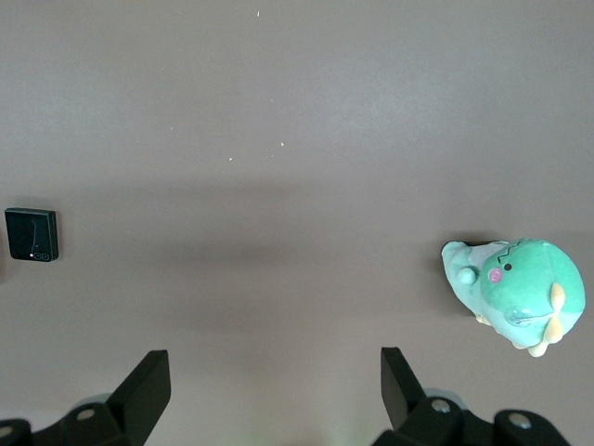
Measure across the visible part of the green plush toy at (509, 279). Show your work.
True span ≈ 18.0 cm
Edge pixels: (457, 242), (574, 324)
Apparent span = √((574 − 457)² + (324 − 242)²) = 143 px
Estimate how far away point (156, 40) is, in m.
0.509
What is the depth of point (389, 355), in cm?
16.2
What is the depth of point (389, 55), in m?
0.497
